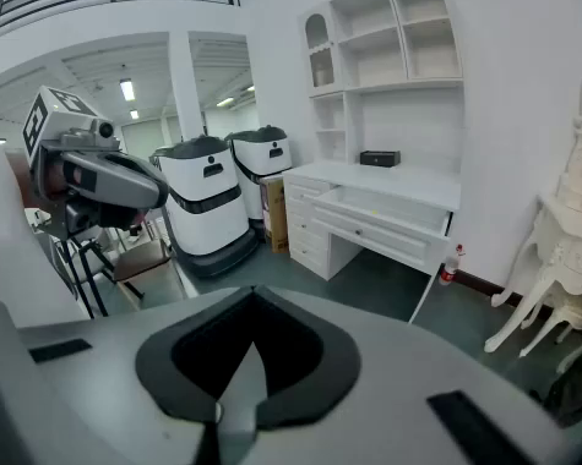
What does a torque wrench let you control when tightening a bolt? It lets you control how much torque is applied to the bolt.
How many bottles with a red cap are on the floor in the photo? There is one bottle with a red cap on the floor.
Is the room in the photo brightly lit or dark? The room is brightly lit.
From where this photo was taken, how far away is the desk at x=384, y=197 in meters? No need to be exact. 0.8 m
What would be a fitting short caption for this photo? Gripper's view of a white desk with an open drawer
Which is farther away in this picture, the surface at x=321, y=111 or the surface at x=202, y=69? The surface at x=202, y=69
